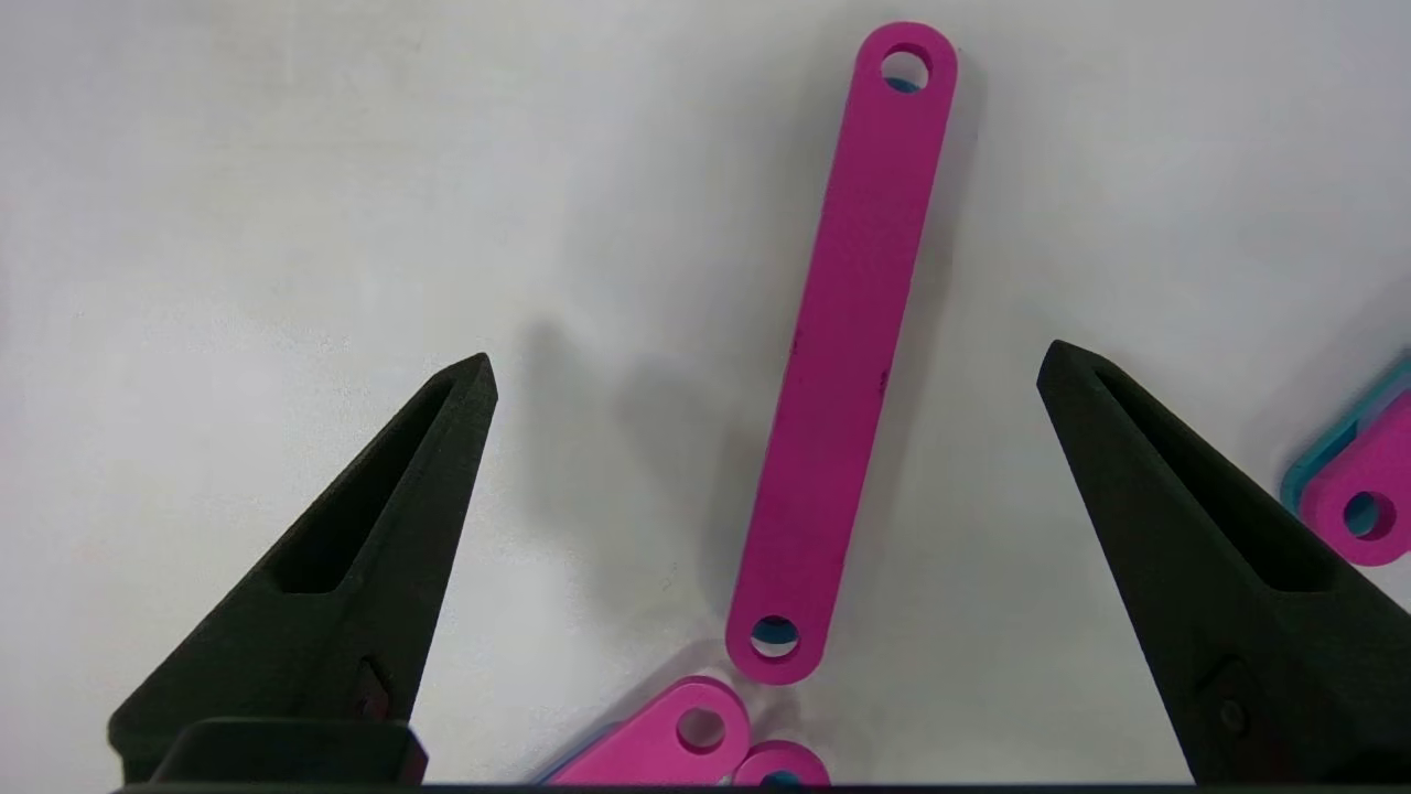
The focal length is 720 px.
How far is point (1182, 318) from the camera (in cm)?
14.6
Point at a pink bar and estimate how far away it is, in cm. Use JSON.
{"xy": [894, 122], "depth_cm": 13.6}
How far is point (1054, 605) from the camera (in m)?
0.15
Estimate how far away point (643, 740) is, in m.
0.14
